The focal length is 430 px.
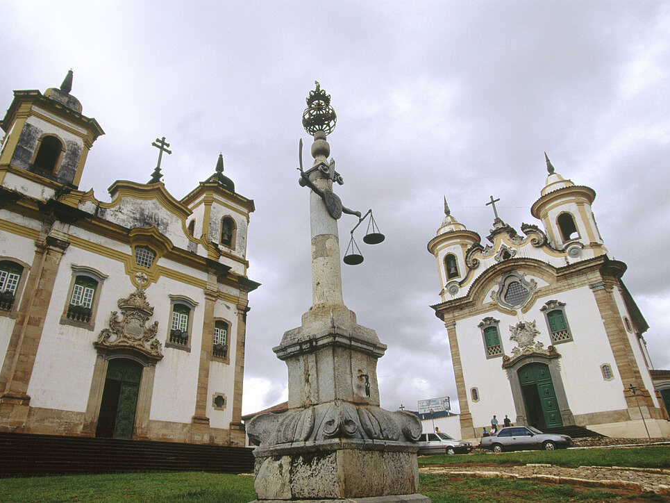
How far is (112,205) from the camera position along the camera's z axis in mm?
16930

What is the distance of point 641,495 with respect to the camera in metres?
5.85

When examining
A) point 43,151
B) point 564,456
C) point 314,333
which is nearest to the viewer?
point 314,333

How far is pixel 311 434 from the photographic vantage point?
14.0ft

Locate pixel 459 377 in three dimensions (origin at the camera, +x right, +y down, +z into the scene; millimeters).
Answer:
(6969, 7044, 24006)

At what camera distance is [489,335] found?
23600mm

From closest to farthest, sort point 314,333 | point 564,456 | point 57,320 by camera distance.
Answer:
point 314,333 → point 564,456 → point 57,320

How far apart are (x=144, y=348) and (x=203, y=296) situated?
3.73m

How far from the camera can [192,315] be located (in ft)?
58.5

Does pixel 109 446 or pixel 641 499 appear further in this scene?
pixel 109 446

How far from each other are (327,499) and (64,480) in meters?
7.50

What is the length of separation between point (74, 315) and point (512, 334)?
2003 cm

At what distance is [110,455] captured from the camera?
11446 millimetres

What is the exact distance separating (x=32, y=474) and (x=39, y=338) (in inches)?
192

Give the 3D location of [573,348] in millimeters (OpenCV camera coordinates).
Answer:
(11355, 4628, 20628)

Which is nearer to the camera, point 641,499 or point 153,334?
point 641,499

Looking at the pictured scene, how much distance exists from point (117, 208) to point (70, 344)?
5.79m

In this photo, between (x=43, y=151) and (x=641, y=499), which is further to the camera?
(x=43, y=151)

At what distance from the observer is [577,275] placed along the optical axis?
21566 millimetres

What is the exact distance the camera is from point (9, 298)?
13182 millimetres

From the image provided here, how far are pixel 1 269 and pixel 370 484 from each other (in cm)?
1439

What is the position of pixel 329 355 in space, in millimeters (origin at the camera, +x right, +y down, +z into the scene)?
(-65, 1183, 4863)

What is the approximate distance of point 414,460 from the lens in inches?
187
